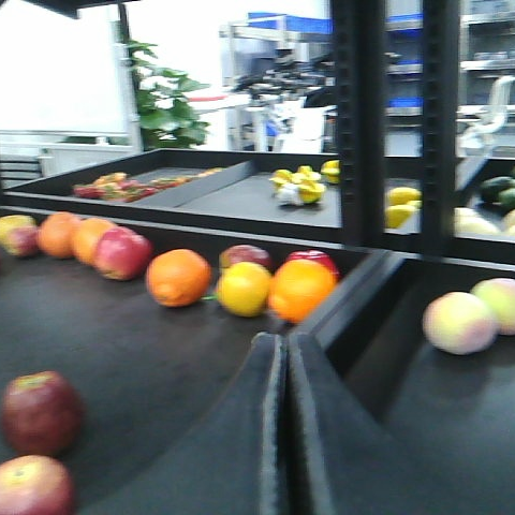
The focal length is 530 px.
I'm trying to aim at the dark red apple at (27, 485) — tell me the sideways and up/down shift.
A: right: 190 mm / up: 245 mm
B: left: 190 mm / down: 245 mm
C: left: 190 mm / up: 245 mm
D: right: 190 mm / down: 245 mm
B: left: 190 mm / down: 245 mm
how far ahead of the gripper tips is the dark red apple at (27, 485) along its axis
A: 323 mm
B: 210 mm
B: 210 mm
